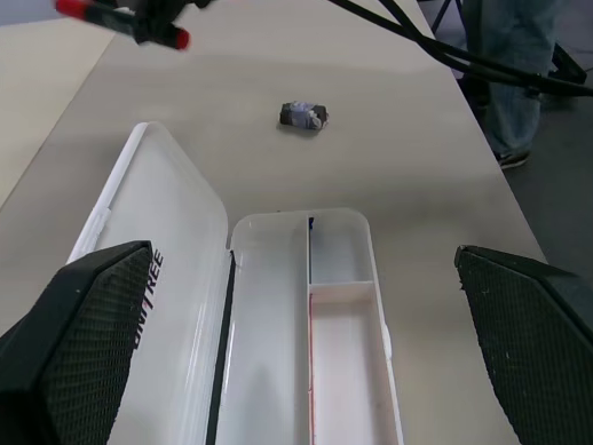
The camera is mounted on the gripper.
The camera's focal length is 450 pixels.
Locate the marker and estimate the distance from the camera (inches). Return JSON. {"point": [121, 20], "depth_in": 11.7}
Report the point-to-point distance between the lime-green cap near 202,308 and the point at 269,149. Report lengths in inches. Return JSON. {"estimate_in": null}
